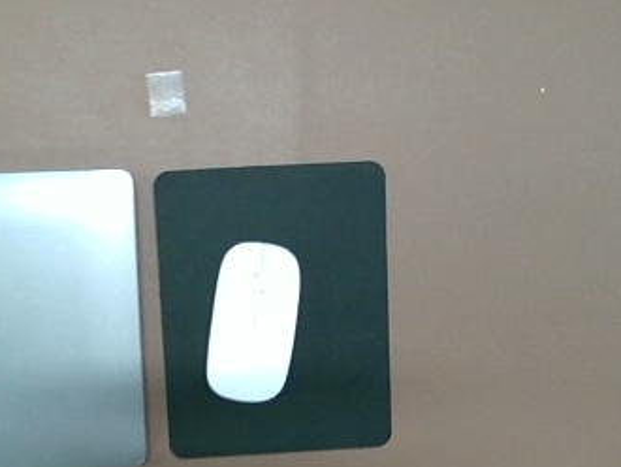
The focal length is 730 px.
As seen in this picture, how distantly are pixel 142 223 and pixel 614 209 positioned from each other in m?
0.34

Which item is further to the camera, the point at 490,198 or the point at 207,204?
the point at 490,198

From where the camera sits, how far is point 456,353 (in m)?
0.54

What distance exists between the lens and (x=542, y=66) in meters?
0.55

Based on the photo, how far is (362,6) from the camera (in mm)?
527

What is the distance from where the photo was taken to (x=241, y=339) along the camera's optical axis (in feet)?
1.69

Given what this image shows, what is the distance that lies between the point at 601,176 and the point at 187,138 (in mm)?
299

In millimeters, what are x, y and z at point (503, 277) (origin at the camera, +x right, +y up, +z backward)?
(138, -33, -548)

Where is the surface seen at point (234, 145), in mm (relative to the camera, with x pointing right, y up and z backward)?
(-54, 60, -515)

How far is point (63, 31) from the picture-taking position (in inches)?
19.49

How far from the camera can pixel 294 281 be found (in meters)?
0.52

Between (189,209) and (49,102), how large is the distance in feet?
0.39

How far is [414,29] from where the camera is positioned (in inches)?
21.00

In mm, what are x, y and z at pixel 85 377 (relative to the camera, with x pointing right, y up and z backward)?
(-158, -101, -493)

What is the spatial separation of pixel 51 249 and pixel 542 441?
38.6 centimetres

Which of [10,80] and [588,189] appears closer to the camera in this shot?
[10,80]

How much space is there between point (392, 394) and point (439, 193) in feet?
0.49

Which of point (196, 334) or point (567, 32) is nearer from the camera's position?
point (196, 334)

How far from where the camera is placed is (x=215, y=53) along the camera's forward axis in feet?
1.68

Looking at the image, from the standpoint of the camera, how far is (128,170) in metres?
0.50

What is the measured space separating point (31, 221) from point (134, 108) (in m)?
0.11
